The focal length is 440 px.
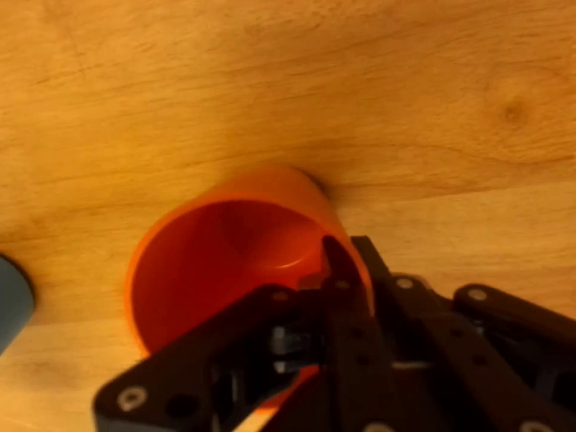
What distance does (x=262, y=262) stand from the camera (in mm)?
220

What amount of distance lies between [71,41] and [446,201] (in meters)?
0.182

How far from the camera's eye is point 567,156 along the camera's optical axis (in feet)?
0.602

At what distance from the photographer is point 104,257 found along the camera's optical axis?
0.780 feet

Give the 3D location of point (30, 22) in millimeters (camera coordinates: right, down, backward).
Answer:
(-116, -87, -195)

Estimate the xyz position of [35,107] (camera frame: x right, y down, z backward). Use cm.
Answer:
(-12.3, -5.3, -21.0)

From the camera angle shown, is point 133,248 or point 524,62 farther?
point 133,248

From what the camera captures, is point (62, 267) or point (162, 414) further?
point (62, 267)

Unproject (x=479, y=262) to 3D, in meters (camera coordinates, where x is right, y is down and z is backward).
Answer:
(0.088, 0.021, -0.206)

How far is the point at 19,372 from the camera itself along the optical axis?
0.926 feet

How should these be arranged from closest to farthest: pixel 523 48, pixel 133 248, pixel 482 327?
pixel 482 327 → pixel 523 48 → pixel 133 248

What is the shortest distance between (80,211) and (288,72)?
0.430 feet

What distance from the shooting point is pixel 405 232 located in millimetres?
206

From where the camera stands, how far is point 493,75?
6.94 inches

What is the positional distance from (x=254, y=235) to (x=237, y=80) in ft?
0.240

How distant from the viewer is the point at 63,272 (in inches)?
9.67

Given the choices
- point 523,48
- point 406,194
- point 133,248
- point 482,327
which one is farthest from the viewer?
point 133,248

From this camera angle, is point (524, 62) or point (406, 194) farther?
point (406, 194)

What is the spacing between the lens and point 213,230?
0.206 meters

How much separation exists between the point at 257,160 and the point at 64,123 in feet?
0.317

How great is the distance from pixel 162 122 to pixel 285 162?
0.061 metres

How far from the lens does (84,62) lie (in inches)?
7.80

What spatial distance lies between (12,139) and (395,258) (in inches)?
7.85
